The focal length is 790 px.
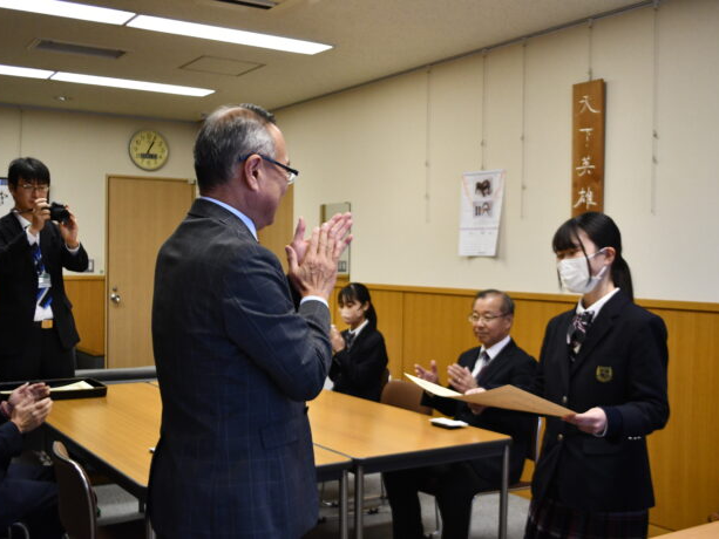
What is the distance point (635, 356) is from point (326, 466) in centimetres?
104

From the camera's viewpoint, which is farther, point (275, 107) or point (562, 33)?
point (275, 107)

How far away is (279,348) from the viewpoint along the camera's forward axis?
1.49 metres

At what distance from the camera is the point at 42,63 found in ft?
20.0

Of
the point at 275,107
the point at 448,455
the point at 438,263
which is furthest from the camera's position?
the point at 275,107

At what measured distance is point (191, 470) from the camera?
1.55 metres

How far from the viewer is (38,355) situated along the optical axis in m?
3.89

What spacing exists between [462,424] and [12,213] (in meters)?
2.47

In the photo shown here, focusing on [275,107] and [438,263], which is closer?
[438,263]

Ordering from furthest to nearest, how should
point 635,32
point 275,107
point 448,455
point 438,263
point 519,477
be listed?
point 275,107
point 438,263
point 635,32
point 519,477
point 448,455

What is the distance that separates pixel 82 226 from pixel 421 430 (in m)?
6.12

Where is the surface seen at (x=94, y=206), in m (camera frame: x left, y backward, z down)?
(2.81, -8.41, -0.67)

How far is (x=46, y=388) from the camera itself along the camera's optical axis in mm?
3132

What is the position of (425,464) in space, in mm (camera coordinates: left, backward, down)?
(-236, -2848, 701)

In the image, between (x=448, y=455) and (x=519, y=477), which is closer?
(x=448, y=455)

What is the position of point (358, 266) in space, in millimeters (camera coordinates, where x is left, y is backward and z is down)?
(10, -6832, -25)

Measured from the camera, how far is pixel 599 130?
184 inches

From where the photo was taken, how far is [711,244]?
163 inches

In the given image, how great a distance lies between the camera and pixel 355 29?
507 cm

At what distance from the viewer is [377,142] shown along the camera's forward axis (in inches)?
260

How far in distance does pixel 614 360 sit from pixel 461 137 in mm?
3543

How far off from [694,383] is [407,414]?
167 cm

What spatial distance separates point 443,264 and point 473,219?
462mm
